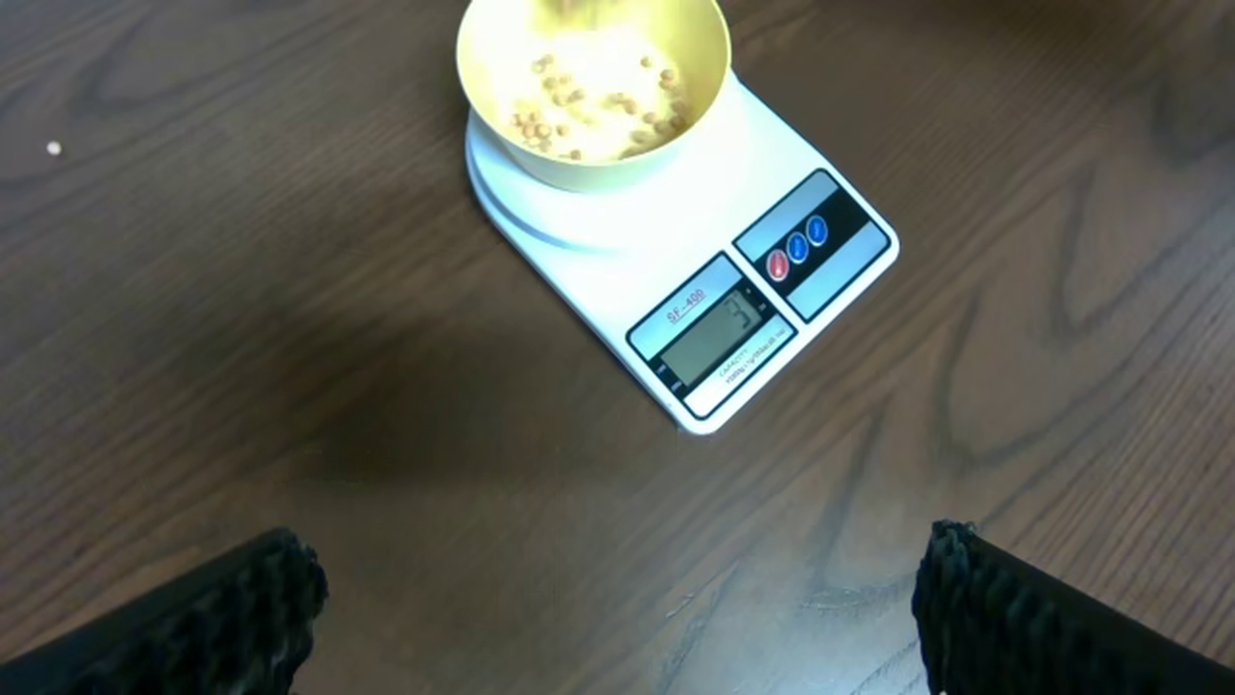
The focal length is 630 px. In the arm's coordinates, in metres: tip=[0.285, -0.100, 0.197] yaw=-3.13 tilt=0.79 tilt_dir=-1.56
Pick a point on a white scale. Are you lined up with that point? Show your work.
White scale: at (709, 261)
Spot straight below the gripper: (614, 566)
Offset right in the image ≈ 0.045 m
Offset up in the image ≈ 0.142 m
Image right, in the arm's axes = (cos(yaw), sin(yaw)) = (cos(-3.13), sin(-3.13)) = (-1.000, -0.012)
Image up, in the arm's axes = (-sin(yaw), cos(yaw)) = (0.012, -1.000)
Move = offset right · image right + offset up · image up = 0.045 · (-1.000, -0.012) + 0.142 · (0.012, -1.000) = (-0.043, -0.143) m
Target = tip + move = (0.285, -0.100) + (-0.043, -0.143) = (0.242, -0.243) m
Distance to move = √((-0.043)² + (-0.143)²) = 0.149 m
Lined up (within 0.02 m)? 0.149 ≥ 0.02, so no
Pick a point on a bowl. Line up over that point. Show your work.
Bowl: at (487, 45)
Spot straight below the gripper: (614, 566)
Offset right in the image ≈ -0.061 m
Offset up in the image ≈ 0.224 m
Image right, in the arm's axes = (cos(yaw), sin(yaw)) = (cos(-3.13), sin(-3.13)) = (-1.000, -0.012)
Image up, in the arm's axes = (-sin(yaw), cos(yaw)) = (0.012, -1.000)
Move = offset right · image right + offset up · image up = -0.061 · (-1.000, -0.012) + 0.224 · (0.012, -1.000) = (0.064, -0.223) m
Target = tip + move = (0.285, -0.100) + (0.064, -0.223) = (0.349, -0.323) m
Distance to move = √(0.064² + (-0.223)²) = 0.232 m
Lined up to begin with (within 0.02 m)? 0.232 ≥ 0.02, so no
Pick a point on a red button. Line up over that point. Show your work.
Red button: at (778, 261)
Spot straight below the gripper: (614, 566)
Offset right in the image ≈ 0.080 m
Offset up in the image ≈ 0.145 m
Image right, in the arm's axes = (cos(yaw), sin(yaw)) = (cos(-3.13), sin(-3.13)) = (-1.000, -0.012)
Image up, in the arm's axes = (-sin(yaw), cos(yaw)) = (0.012, -1.000)
Move = offset right · image right + offset up · image up = 0.080 · (-1.000, -0.012) + 0.145 · (0.012, -1.000) = (-0.078, -0.146) m
Target = tip + move = (0.285, -0.100) + (-0.078, -0.146) = (0.207, -0.246) m
Distance to move = √((-0.078)² + (-0.146)²) = 0.166 m
Lined up to begin with (within 0.02 m)? 0.166 ≥ 0.02, so no
